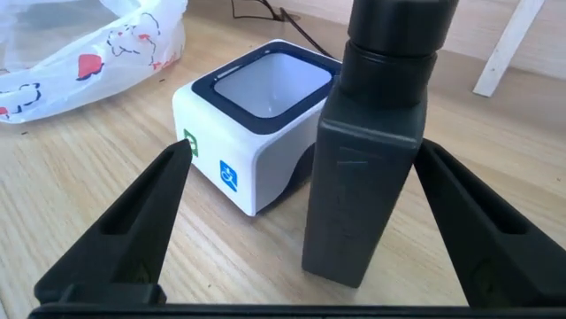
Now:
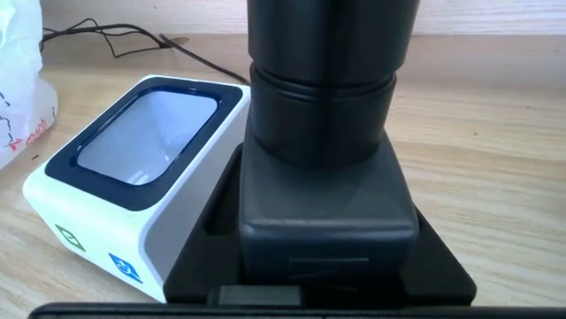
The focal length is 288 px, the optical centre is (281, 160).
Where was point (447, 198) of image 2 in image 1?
hidden
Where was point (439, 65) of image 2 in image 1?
[543, 107]
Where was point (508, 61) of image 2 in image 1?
out of view
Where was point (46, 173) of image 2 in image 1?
[192, 89]
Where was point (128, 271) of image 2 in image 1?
[229, 179]
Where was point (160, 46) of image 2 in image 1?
[274, 18]
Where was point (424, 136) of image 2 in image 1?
[502, 165]
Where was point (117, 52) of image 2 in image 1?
[236, 14]
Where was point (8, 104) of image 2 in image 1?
[159, 33]
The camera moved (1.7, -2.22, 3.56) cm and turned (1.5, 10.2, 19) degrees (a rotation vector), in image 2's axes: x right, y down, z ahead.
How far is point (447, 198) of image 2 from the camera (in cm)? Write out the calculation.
In image 1: hidden, so can't triangulate
Depth by eye ≈ 17.8 cm
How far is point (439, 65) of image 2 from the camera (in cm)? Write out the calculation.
In image 1: (543, 107)
Lens distortion: small
Without the rotation = (543, 107) rotated by (-1.5, -10.2, -19) degrees = (436, 56)
Shift in y = 56 − 65 = -9 px, too small to triangulate
Depth by eye ≈ 29.6 cm
